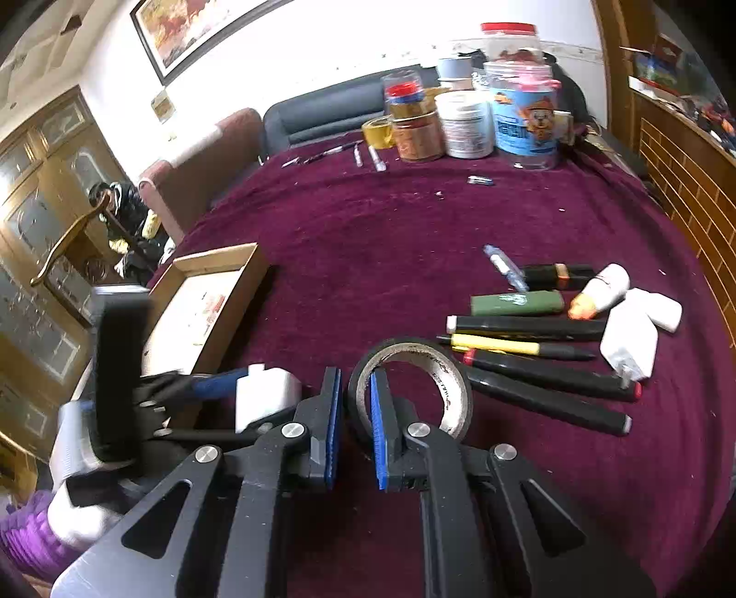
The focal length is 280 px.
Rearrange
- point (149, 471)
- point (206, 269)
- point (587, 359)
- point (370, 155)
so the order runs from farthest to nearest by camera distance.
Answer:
point (370, 155)
point (206, 269)
point (587, 359)
point (149, 471)

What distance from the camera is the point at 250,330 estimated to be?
28.6cm

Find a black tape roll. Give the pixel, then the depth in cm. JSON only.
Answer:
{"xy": [414, 354], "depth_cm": 13.6}

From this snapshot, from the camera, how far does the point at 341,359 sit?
0.230 m

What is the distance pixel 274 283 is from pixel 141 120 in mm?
2900

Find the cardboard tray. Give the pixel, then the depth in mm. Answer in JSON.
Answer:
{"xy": [216, 258], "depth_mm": 361}

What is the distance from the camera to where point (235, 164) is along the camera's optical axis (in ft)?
4.816

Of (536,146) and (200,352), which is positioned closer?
(200,352)

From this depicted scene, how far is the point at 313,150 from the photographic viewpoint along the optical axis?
25.23 inches

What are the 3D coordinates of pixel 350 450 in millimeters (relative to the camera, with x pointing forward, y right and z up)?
(177, -2, -103)

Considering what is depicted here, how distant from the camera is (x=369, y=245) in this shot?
31.5 cm

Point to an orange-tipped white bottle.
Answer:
[603, 290]

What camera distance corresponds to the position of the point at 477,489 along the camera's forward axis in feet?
0.201

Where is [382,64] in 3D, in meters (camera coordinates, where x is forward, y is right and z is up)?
(1.169, 0.167, 1.332)

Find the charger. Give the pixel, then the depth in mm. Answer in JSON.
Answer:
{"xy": [267, 396], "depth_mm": 183}

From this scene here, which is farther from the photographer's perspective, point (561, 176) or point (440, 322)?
point (561, 176)

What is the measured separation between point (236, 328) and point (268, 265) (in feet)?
0.323

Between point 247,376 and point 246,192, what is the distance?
508 millimetres

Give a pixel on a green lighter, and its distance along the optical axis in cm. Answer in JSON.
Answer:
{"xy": [515, 304], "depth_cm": 19.4}

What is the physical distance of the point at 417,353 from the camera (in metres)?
0.135

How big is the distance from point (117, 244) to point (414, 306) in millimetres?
2161

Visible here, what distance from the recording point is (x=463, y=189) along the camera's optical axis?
1.093ft
